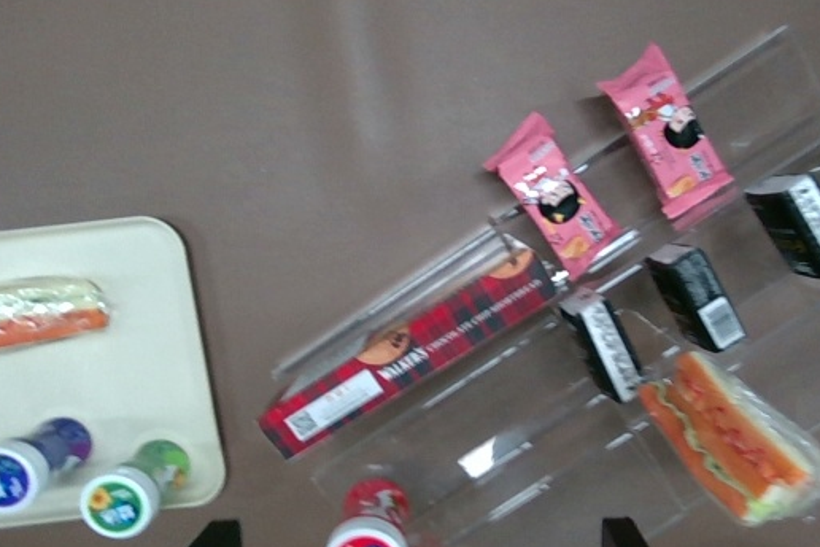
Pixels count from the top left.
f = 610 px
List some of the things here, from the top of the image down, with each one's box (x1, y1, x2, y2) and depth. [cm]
- pink snack packet: [598, 45, 733, 219], 46.7 cm
- pink snack packet: [483, 113, 620, 280], 47.0 cm
- small black box: [645, 243, 745, 351], 40.7 cm
- red plaid cookie box: [259, 250, 556, 458], 43.9 cm
- small black box: [559, 289, 642, 402], 41.6 cm

